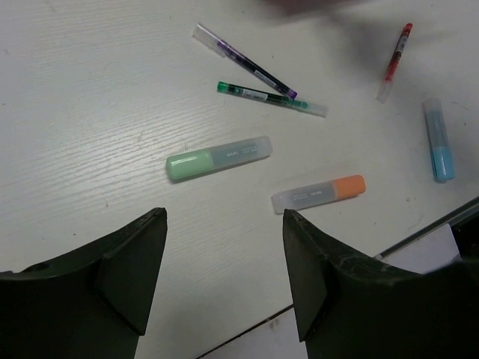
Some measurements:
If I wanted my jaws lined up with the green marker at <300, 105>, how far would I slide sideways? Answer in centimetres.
right 8.5 centimetres

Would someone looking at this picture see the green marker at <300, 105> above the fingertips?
yes

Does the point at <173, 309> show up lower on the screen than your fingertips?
yes

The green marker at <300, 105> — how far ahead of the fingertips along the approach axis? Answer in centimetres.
21.7 centimetres

